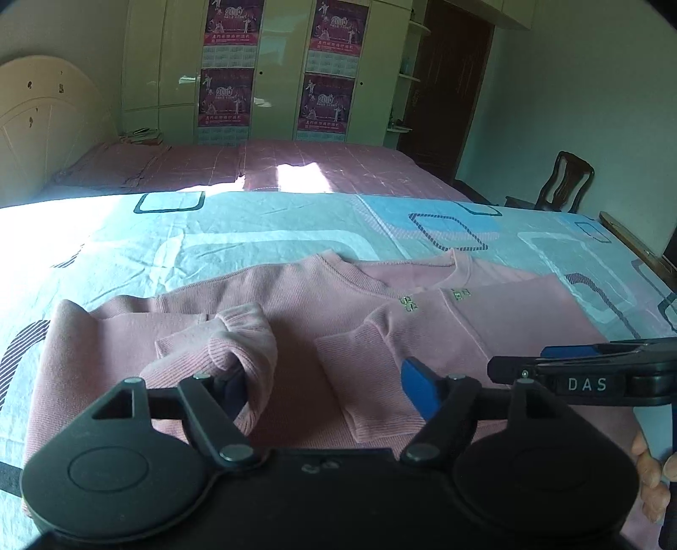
The spot at pixel (288,95) or the pink sweater at (321,304), which one's closer?
=> The pink sweater at (321,304).
Point to the blue patterned bed sheet, then give the depth in millimetres.
=> (254,228), 382 mm
Where in the image do you see a wooden chair, and how far from the camera (in millimetres)?
=> (563,182), 1958 mm
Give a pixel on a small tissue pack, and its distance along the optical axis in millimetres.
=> I can't see the small tissue pack here.
Where in the image can you see a dark door?
=> (452,84)
